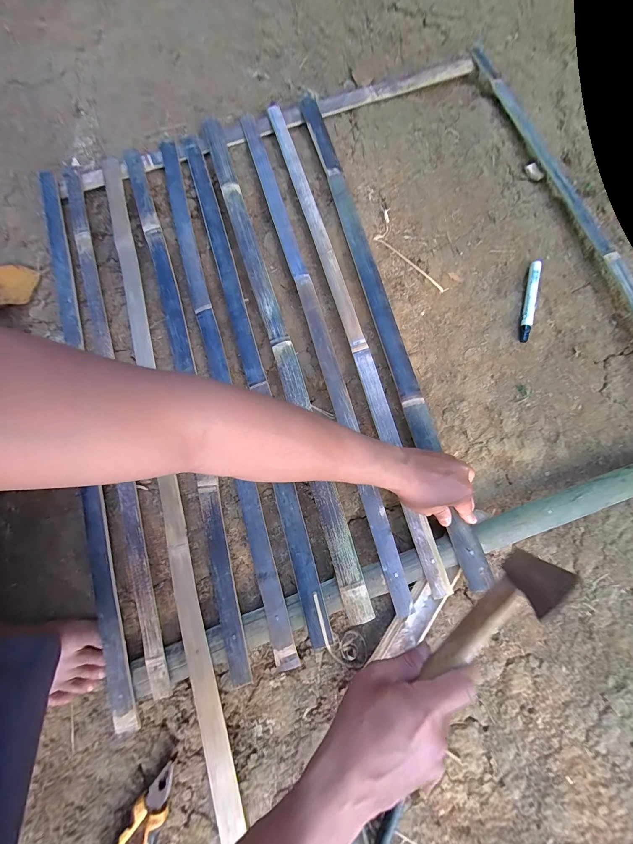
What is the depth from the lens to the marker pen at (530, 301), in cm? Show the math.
Edges: (536, 260), (523, 343)
Physical size parallel to the image plane ≈ 13.9 cm
Size in the image = √((536 - 523)² + (343 - 260)²) = 84 px
Focal length ≈ 300 px
Distance = focal length × physical size / size in the image = 300 × 13.9 / 84 = 49.6 cm
